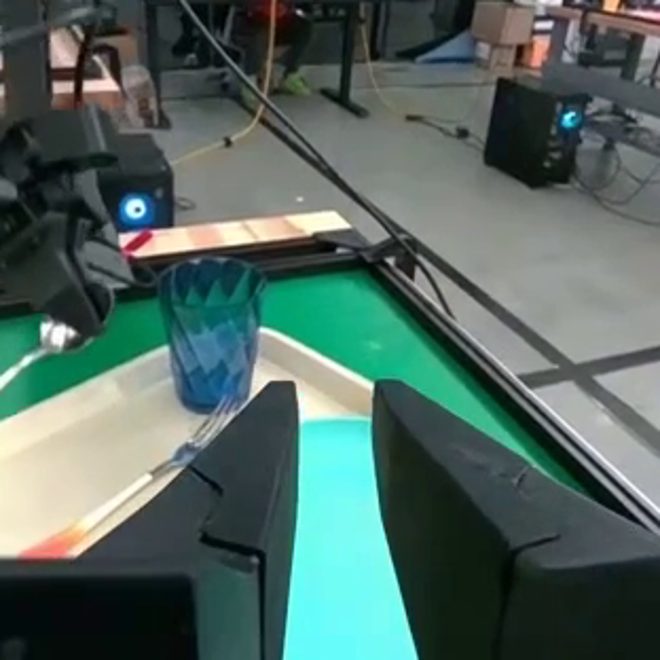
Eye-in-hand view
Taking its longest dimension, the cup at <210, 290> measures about 12.7 centimetres.
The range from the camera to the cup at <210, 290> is 59.6 centimetres.
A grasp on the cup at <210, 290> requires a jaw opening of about 7.2 centimetres.
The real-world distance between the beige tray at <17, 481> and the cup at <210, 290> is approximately 21.3 centimetres.
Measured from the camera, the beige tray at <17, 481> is 51.9 centimetres away.
